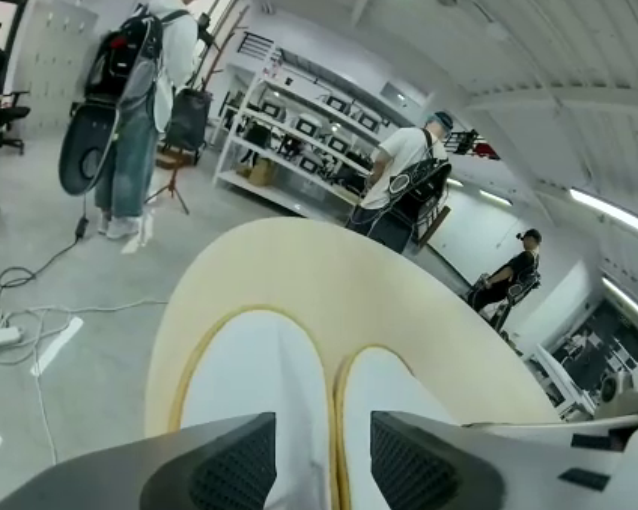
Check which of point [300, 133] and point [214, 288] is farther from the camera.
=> point [300, 133]
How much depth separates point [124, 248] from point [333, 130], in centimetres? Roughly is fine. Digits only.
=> 177
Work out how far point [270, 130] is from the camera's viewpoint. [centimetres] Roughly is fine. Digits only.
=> 299
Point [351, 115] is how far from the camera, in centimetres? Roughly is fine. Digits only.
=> 285
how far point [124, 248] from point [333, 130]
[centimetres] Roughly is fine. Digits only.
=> 278
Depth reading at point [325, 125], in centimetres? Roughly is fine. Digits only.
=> 302
